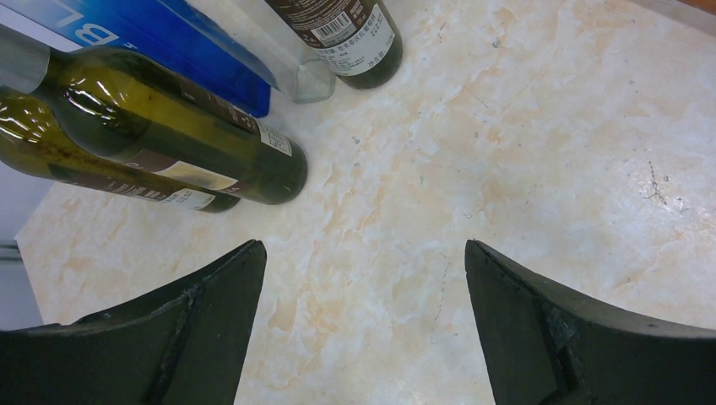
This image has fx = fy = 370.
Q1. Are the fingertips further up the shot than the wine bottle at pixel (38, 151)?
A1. no

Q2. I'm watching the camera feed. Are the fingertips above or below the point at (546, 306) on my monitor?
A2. above

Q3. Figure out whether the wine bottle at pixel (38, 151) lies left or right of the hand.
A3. left

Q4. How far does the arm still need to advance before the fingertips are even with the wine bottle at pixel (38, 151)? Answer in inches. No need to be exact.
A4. 4

